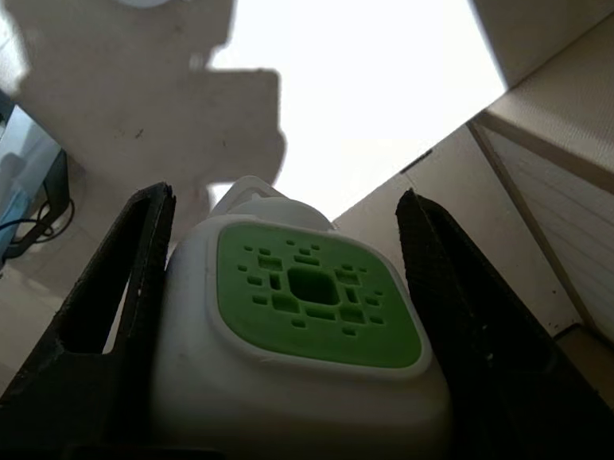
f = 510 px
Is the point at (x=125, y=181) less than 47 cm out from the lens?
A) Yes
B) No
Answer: A
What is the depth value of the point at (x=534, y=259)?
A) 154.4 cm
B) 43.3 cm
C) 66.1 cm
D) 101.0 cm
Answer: A
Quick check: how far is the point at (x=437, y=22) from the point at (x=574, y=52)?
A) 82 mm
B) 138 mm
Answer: A
